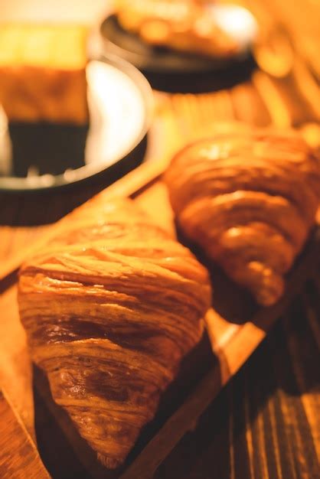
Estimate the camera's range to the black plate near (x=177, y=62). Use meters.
0.56
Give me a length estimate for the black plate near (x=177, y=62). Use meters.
0.15
